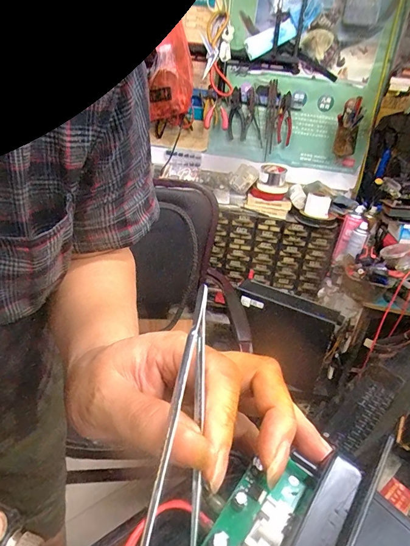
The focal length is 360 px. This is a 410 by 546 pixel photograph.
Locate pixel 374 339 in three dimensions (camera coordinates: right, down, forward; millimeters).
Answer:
(452, 178, 957)

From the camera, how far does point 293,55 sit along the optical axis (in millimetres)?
1152

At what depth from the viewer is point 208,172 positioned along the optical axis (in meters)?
1.306

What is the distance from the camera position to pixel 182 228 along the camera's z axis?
1143 mm

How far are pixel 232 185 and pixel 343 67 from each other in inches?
20.28

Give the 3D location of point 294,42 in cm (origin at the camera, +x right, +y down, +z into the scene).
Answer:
(28.0, -72.6, 112.8)

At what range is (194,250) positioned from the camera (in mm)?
1139

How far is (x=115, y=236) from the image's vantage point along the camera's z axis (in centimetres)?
37.1

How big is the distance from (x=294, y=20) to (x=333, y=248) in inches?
28.52

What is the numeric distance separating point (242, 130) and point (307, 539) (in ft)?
4.202

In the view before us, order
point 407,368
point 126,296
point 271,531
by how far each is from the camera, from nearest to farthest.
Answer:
point 271,531 < point 126,296 < point 407,368

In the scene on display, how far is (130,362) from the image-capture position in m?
0.203

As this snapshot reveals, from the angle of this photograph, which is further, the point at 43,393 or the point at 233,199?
the point at 233,199

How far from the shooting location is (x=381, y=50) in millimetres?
1147

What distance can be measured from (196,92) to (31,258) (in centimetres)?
113.3

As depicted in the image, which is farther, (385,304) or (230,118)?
(230,118)

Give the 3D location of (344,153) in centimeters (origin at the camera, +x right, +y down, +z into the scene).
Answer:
(47.3, -40.5, 121.5)

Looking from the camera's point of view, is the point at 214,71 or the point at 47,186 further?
the point at 214,71

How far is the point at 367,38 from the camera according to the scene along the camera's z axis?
113.4cm

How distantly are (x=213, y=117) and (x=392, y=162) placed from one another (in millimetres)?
638

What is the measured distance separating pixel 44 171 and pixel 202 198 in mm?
933

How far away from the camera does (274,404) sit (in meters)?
0.175

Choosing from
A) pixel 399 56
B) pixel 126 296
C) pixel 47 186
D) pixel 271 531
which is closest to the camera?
pixel 271 531
